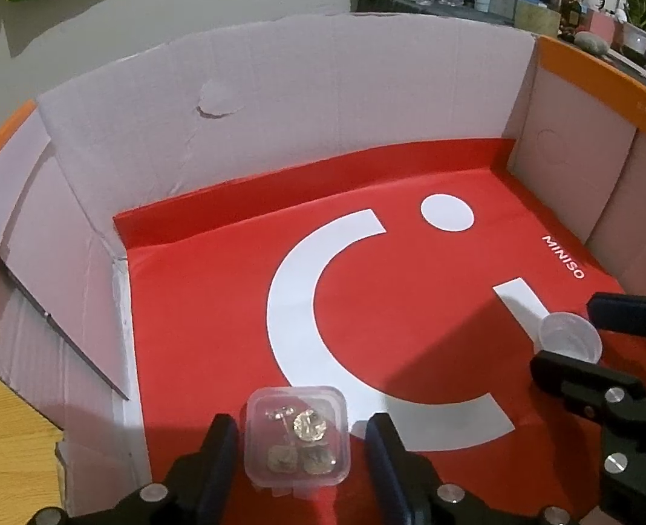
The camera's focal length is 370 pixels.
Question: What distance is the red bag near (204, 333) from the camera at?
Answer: The camera is 15.1 centimetres from the red bag near (204, 333).

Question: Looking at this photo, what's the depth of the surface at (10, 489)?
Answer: I'd estimate 10.3 centimetres.

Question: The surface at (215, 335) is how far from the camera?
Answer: About 15.0 centimetres from the camera.

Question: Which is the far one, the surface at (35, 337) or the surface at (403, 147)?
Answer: The surface at (403, 147), by depth.

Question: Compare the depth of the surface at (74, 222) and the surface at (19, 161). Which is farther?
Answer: I think the surface at (74, 222).

